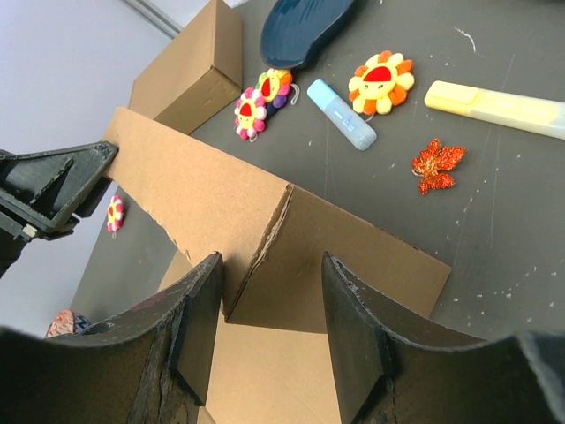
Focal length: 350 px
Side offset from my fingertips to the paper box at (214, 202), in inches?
It's 1.1in to the left.
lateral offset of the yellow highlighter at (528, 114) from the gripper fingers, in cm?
Approximately 17.9cm to the right.
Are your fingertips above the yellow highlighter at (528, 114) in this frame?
No.
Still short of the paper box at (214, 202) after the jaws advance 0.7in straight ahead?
Yes.
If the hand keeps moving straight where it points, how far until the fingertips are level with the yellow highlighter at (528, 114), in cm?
13.0cm forward.
